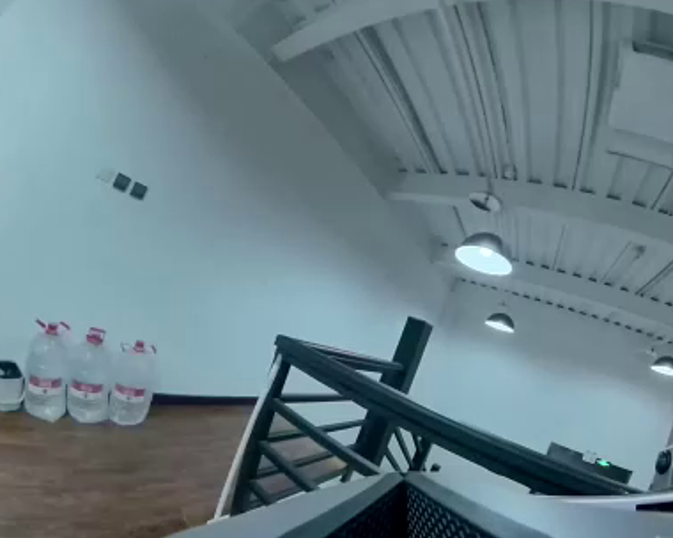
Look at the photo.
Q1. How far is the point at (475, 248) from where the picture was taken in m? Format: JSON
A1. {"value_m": 1.95}

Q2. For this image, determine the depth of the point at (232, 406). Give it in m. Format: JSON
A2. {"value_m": 2.26}

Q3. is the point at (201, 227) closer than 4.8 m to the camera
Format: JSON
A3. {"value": true}

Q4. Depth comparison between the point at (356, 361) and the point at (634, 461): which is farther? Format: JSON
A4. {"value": "point at (634, 461)"}

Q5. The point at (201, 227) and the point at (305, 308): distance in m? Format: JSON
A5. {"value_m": 1.28}

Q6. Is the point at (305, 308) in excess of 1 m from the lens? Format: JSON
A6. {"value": true}

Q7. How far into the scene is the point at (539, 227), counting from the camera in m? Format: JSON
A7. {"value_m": 2.84}

